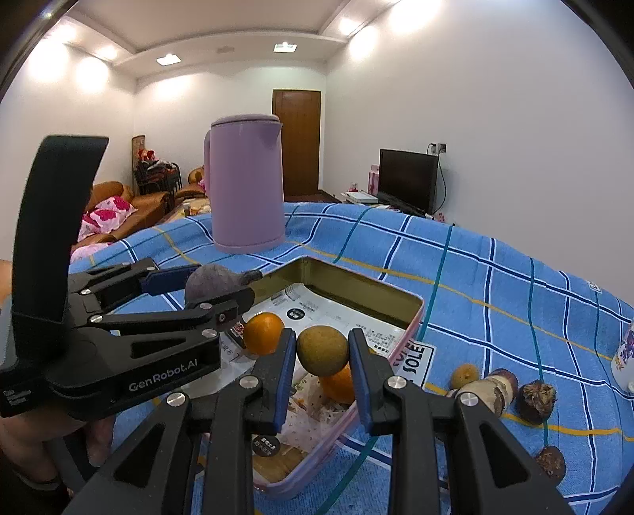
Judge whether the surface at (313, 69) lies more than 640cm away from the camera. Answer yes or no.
no
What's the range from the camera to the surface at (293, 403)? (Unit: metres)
0.165m
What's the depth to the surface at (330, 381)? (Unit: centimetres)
15.5cm
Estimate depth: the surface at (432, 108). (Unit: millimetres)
1463mm
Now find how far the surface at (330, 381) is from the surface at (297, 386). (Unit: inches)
1.5in
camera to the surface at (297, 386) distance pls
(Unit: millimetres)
179mm
